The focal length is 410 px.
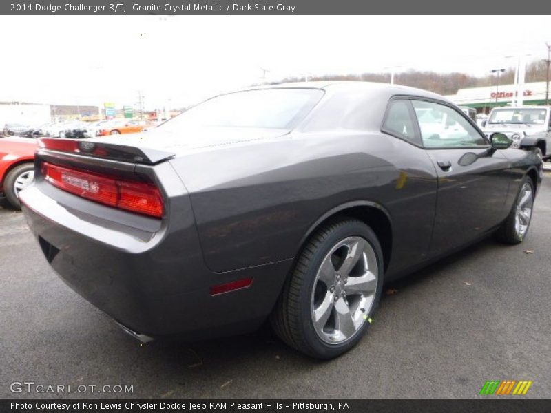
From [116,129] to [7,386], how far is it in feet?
82.6

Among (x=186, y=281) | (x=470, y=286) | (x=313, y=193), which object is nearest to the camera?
(x=186, y=281)

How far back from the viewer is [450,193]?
285 centimetres

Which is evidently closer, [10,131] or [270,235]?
[270,235]

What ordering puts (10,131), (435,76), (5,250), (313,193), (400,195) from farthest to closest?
(10,131) > (435,76) > (5,250) > (400,195) > (313,193)

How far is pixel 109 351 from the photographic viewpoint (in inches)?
92.0

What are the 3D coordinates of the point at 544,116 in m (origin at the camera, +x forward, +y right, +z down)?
(10.65, 7.00, -2.34)

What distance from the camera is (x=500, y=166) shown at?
348 centimetres

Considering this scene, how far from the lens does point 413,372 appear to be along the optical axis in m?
2.14

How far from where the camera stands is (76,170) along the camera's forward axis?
2.13 meters

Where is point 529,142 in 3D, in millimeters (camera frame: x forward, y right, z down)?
(4551, 2829, -708)

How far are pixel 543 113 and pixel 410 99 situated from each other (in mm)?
10090

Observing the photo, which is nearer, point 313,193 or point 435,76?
point 313,193

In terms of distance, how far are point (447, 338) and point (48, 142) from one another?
2.62 meters

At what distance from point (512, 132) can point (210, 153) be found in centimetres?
1026

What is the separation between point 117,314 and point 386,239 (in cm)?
158

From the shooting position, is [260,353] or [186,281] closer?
[186,281]

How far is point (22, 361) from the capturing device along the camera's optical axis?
2.25 metres

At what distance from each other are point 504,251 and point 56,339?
392 cm

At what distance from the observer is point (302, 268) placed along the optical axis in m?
2.01

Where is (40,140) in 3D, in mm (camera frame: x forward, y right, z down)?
(2451, -1404, -398)

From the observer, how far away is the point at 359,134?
2.34 meters

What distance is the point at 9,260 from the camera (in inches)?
154
